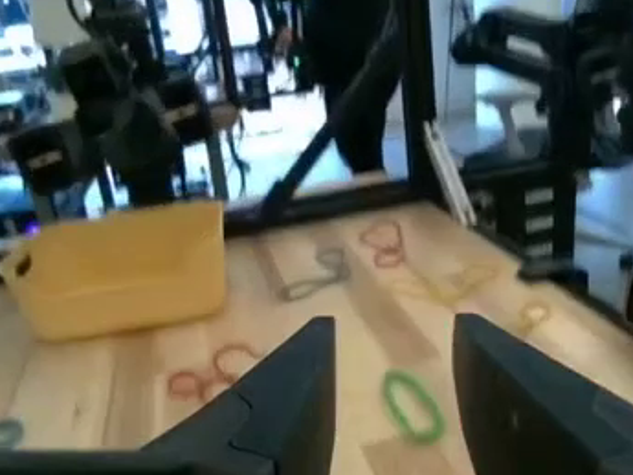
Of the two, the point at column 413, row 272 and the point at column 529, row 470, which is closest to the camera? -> The point at column 529, row 470 is closest.
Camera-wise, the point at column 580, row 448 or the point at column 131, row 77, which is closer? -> That's the point at column 580, row 448.
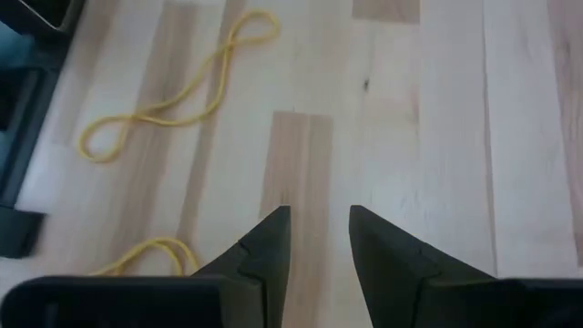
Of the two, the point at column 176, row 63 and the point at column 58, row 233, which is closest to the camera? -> The point at column 58, row 233 is closest.
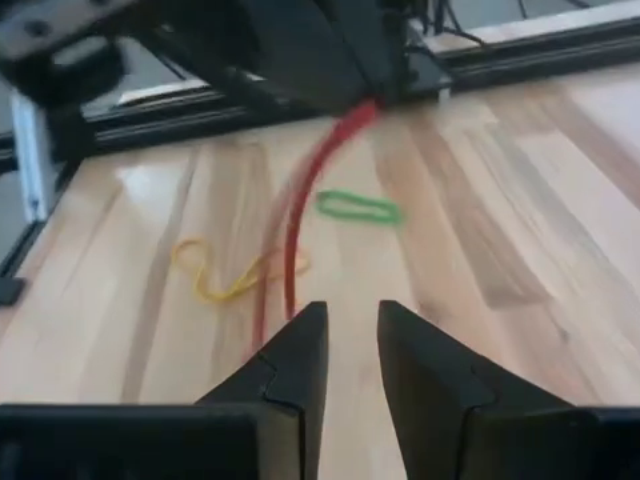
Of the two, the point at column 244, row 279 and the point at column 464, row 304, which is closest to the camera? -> The point at column 464, row 304 is closest.
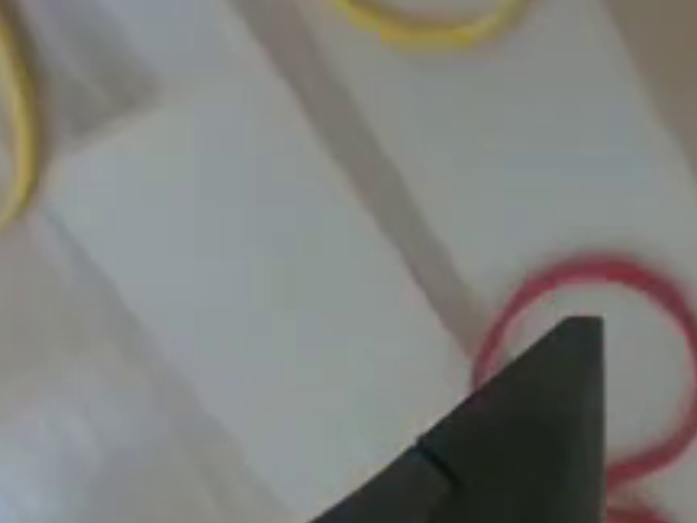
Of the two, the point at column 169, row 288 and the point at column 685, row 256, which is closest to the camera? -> The point at column 685, row 256 is closest.
